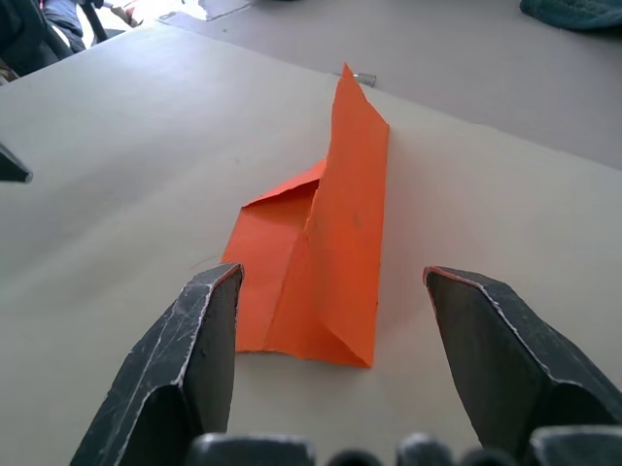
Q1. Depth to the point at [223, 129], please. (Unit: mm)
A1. Somewhere near 278 millimetres.

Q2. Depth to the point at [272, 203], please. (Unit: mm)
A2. Somewhere near 211 millimetres.

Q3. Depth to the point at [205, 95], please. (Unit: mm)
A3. Somewhere near 326 millimetres.

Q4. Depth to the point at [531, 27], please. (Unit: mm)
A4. Somewhere near 301 millimetres.

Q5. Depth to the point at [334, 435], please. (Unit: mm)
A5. Somewhere near 123 millimetres.

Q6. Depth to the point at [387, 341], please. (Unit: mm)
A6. Somewhere near 143 millimetres.

